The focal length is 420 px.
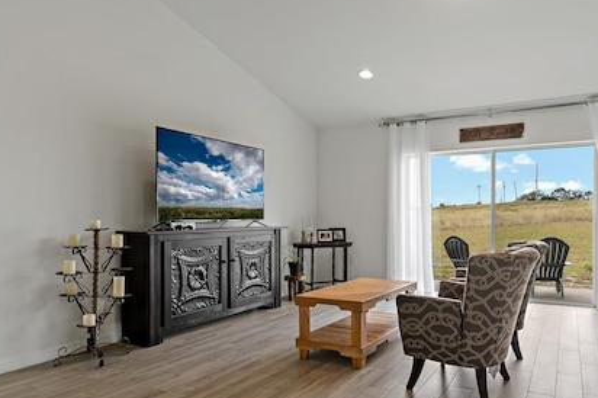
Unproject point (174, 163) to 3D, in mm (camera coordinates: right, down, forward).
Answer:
(-1117, -319, 4096)

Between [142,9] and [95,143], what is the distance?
1388 millimetres

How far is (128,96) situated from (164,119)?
1.33 ft

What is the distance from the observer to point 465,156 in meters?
5.52

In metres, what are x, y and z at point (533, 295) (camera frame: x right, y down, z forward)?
(3.13, 1.29, 5.12)

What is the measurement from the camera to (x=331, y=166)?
21.4 ft

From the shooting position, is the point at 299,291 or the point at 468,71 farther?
the point at 299,291

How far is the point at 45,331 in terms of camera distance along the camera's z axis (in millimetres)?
3499

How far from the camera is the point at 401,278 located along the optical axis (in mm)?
5637

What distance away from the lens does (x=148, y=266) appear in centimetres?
368

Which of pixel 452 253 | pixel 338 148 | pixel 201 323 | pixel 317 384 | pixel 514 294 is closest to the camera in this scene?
pixel 514 294

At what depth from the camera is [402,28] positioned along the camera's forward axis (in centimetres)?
398

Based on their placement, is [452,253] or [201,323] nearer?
[201,323]

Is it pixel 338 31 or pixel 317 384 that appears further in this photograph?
pixel 338 31

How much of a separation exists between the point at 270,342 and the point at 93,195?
199cm

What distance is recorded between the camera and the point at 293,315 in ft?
15.3

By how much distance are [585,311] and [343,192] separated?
11.8 ft

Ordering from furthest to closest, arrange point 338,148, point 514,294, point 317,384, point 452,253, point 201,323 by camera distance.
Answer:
point 338,148 > point 452,253 > point 201,323 > point 317,384 > point 514,294

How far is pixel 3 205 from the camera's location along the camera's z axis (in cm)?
332

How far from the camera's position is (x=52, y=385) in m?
2.94

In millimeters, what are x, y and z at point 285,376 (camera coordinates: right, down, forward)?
(-81, 1233, 2866)

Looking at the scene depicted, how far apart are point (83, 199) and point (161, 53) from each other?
1.65 metres

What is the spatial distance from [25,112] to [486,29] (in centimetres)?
390
